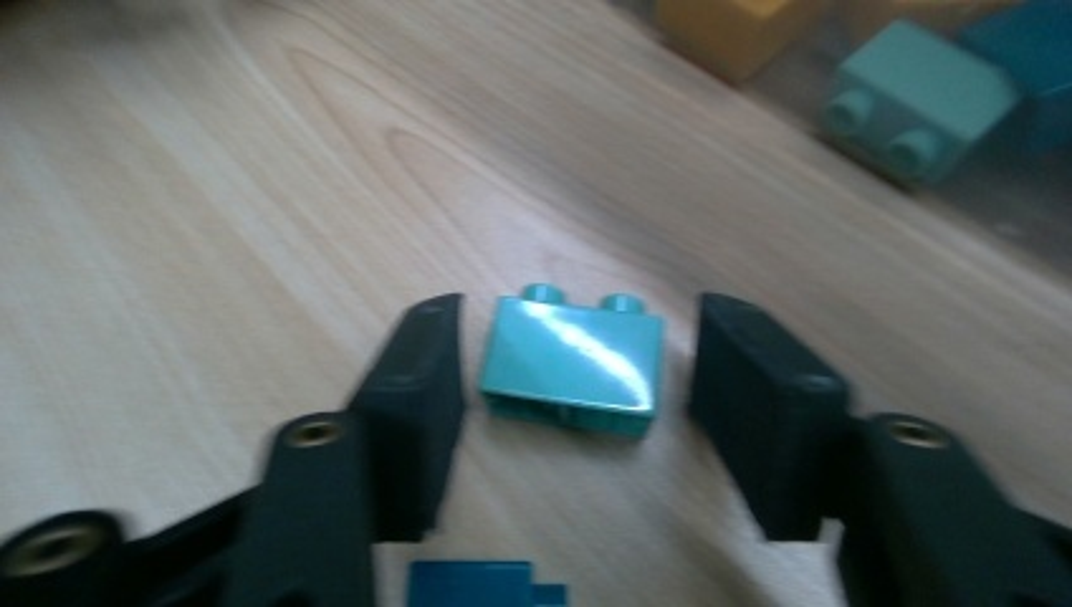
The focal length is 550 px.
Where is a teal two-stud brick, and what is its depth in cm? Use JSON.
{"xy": [572, 367], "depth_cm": 9.7}
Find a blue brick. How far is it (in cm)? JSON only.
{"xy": [481, 582], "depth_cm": 7.3}
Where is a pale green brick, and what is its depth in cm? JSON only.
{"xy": [916, 102], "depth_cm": 11.5}
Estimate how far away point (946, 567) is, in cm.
4.7
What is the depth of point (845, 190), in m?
0.129
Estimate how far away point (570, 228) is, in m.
0.129
